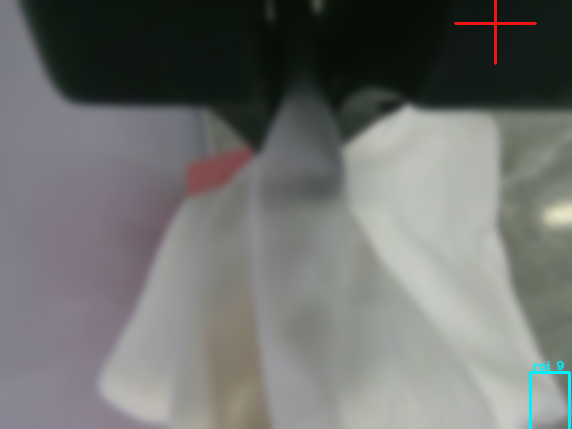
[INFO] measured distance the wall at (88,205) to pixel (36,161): 4.8 cm
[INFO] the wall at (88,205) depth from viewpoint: 27.9 cm
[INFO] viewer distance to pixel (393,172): 23.2 cm
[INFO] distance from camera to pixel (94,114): 30.9 cm
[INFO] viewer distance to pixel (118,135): 32.8 cm
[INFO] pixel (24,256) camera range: 22.5 cm
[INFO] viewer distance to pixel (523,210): 30.2 cm
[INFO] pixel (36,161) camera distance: 24.9 cm
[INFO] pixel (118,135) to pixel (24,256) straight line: 14.6 cm
